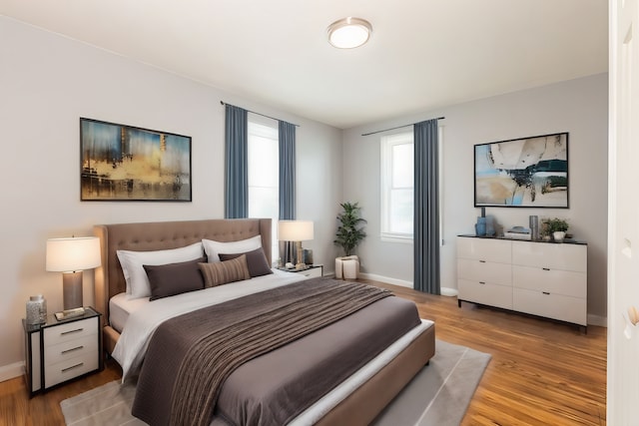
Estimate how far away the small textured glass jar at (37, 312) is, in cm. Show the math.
Endpoints: (36, 295), (36, 325)
Actual size ≈ 22.8 cm
Size in the image = 325 - 295 = 30 px
Focal length ≈ 310 px
Distance from the camera = focal length × actual size / size in the image = 310 × 22.8 / 30 = 235.6 cm
